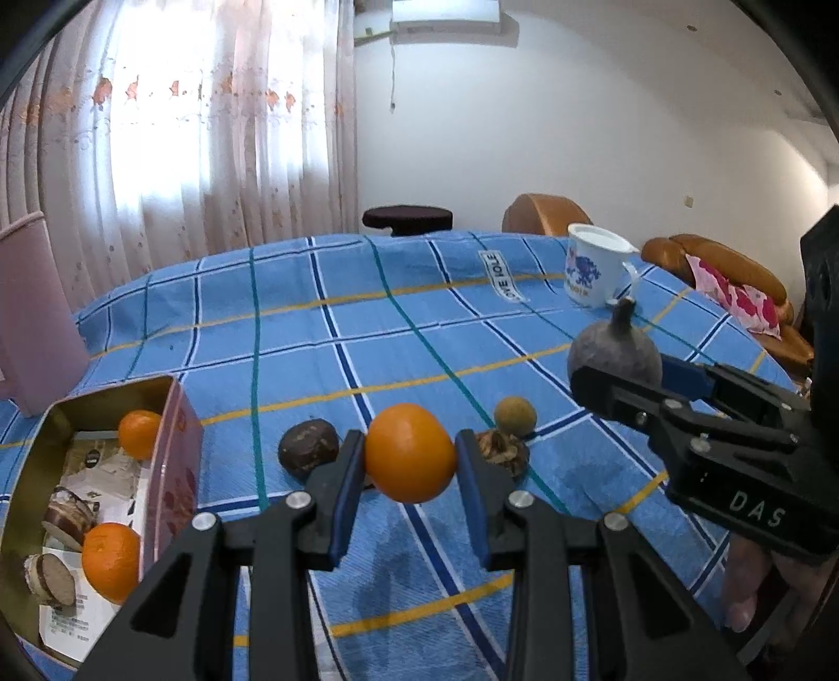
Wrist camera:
How wide does the hand have to open to take the orange near (409, 452) (centimetres)?
Answer: A grasp on the orange near (409, 452) requires a jaw opening of about 3.2cm.
